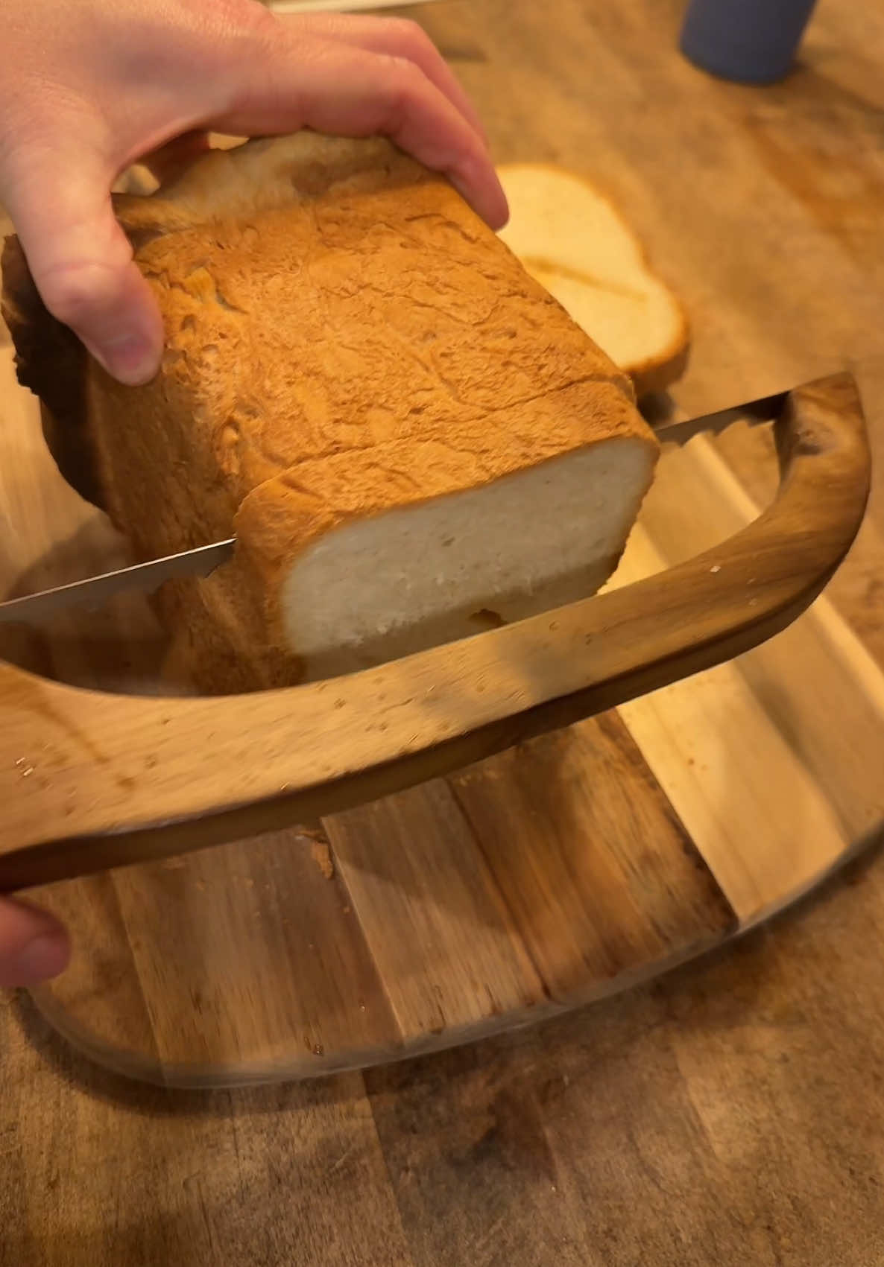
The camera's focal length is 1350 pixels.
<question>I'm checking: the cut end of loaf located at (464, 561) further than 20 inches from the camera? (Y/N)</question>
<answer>N</answer>
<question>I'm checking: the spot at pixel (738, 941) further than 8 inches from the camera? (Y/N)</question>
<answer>Y</answer>
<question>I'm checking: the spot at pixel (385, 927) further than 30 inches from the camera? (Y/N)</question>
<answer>N</answer>
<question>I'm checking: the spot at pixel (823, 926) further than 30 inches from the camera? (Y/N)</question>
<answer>N</answer>
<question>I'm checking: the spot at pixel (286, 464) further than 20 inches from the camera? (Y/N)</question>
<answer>N</answer>
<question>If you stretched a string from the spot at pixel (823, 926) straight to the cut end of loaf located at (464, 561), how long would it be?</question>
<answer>7.2 inches</answer>
